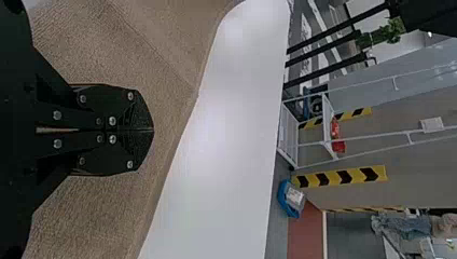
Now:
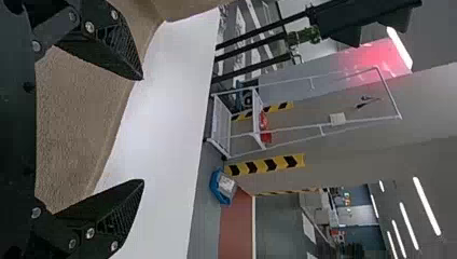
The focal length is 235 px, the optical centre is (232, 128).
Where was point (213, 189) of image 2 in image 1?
[281, 200]
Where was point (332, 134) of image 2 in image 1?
[424, 143]
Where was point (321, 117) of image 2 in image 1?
[409, 122]
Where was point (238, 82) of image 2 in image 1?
[305, 89]
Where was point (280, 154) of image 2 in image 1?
[356, 166]
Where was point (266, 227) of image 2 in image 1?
[340, 247]
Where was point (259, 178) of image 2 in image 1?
[331, 192]
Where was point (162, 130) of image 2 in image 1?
[235, 126]
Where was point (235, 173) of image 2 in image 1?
[304, 184]
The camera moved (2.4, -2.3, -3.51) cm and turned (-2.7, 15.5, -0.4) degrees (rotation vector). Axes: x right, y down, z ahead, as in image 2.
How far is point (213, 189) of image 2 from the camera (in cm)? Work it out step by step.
In image 1: (281, 200)
Lens distortion: small
Corrected for the turn = (281, 200) rotated by (2.7, -15.5, 0.4) degrees = (216, 187)
Shift in x = 216 - 213 = 3 px, too small to triangulate
Estimated depth ~ 209.5 cm
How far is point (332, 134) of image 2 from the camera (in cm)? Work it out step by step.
In image 1: (424, 143)
Lens distortion: small
Corrected for the turn = (424, 143) rotated by (2.7, -15.5, 0.4) degrees = (335, 131)
Shift in x = 335 - 332 = 3 px, too small to triangulate
Estimated depth ~ 209.1 cm
